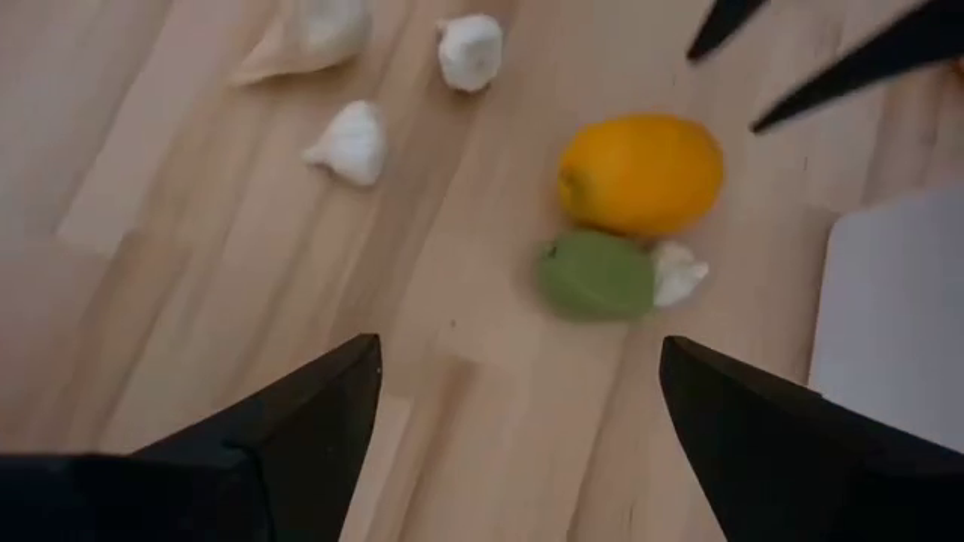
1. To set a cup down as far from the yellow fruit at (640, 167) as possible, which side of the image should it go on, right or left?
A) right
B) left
B
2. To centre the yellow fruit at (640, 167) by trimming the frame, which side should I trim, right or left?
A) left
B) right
A
